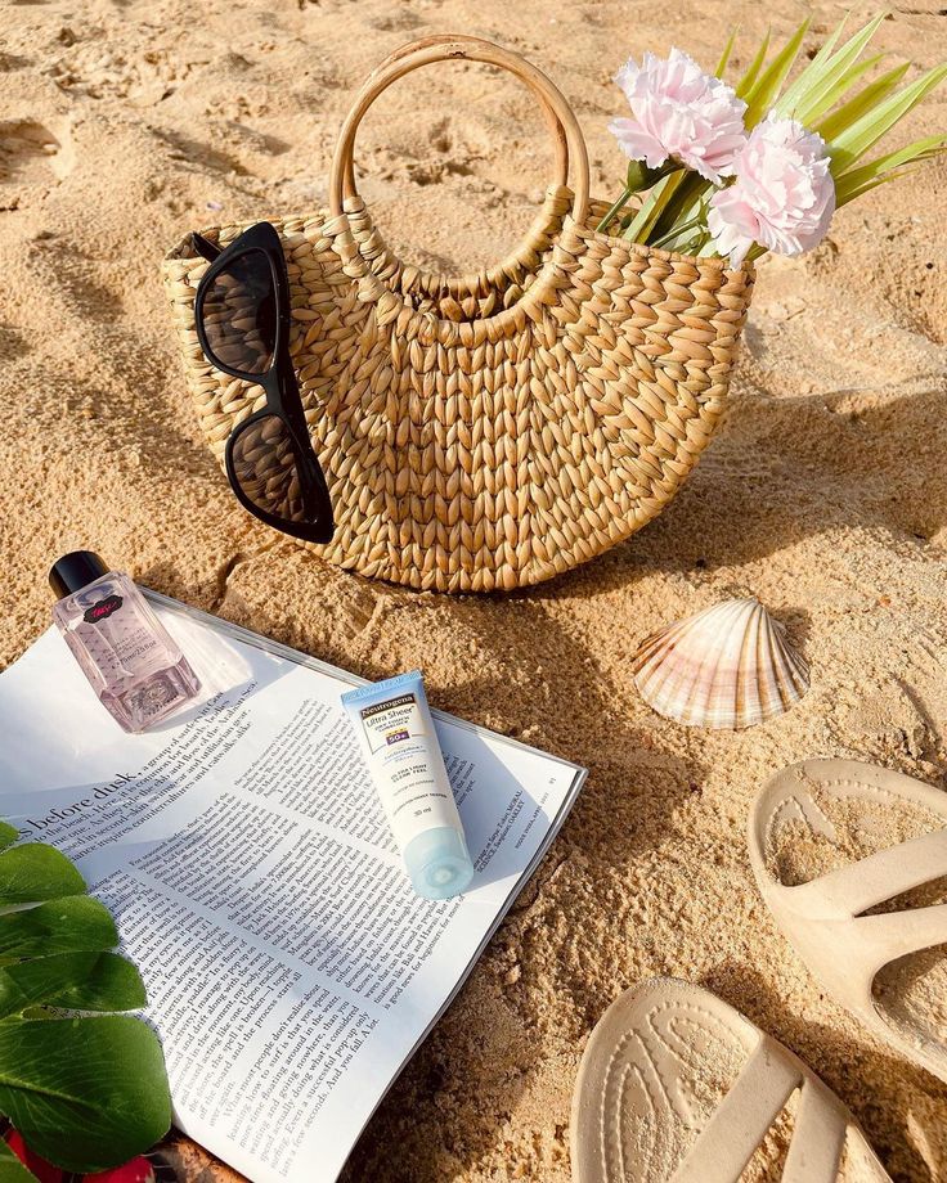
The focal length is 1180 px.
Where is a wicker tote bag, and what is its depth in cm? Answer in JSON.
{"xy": [488, 370], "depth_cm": 55.6}
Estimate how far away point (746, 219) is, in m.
0.506
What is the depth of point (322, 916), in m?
0.480
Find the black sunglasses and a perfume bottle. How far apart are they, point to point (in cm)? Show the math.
Black sunglasses: at (264, 361), depth: about 53.2 cm
Perfume bottle: at (119, 642), depth: about 55.7 cm
Gap across the image: about 14.6 cm
Depth gap = 55.7 - 53.2 = 2.5 cm
Straight-line distance = sqrt(gap across the image^2 + depth gap^2) = sqrt(14.6^2 + 2.5^2) = 14.8 cm
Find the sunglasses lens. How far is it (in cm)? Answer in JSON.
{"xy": [242, 314], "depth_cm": 52.4}
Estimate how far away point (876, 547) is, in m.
0.677
